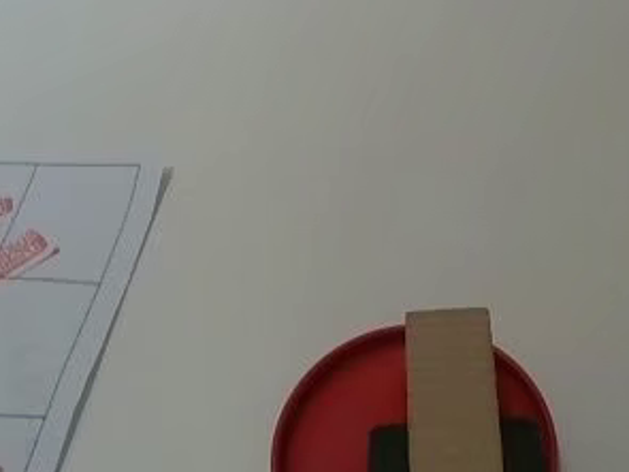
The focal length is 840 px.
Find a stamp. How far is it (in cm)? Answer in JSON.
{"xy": [450, 385], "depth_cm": 16.8}
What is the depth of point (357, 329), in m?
0.222
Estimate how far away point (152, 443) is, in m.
0.204
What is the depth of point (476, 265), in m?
0.233
